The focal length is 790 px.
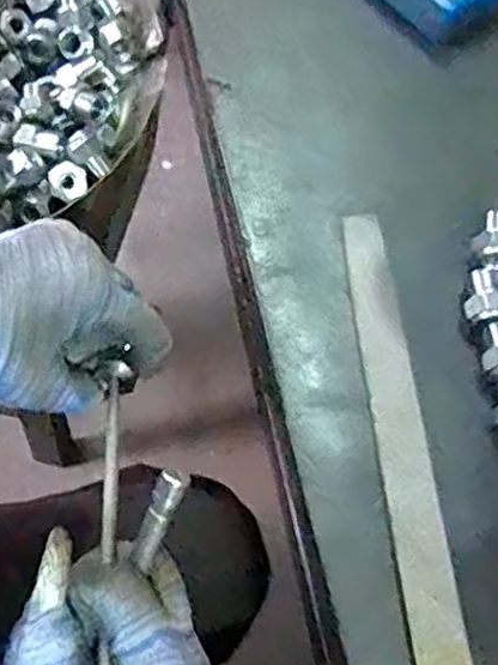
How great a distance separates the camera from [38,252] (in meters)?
0.335

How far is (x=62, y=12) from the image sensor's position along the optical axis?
52.5 centimetres

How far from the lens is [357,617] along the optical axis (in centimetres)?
36.7

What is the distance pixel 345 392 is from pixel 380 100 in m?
0.190

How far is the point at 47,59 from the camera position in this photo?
522 millimetres

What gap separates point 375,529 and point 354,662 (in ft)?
0.202

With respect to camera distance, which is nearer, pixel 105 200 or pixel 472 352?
pixel 472 352

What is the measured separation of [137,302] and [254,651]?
563 millimetres

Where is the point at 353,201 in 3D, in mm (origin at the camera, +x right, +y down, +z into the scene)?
(56, -73, 462)

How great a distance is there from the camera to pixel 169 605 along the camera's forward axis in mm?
303

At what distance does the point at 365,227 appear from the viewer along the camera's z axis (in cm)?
45.2

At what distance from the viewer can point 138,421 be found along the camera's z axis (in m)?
1.017

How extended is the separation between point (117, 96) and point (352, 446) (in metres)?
0.286

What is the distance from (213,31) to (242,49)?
2.6cm

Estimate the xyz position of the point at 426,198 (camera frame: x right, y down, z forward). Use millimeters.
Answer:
(96, -74, 465)

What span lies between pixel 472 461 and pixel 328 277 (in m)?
0.119

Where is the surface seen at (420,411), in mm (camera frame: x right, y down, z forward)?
(84, 40, 412)

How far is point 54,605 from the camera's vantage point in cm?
26.8

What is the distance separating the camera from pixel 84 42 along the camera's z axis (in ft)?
1.728
